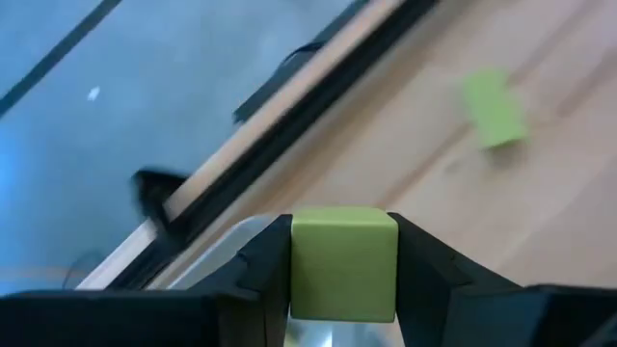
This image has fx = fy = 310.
depth of the surface at (61, 173)
Use m. Round it. Return JSON.
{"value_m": 1.3}

depth of the surface at (197, 136)
Use m. Round it. Return JSON.
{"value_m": 1.2}

depth of the surface at (351, 116)
Use m. Round it. Return JSON.
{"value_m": 0.3}

depth of the surface at (222, 62)
Use m. Round it. Return JSON.
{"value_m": 1.3}

depth of the surface at (99, 212)
Use m. Round it. Return JSON.
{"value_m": 1.2}

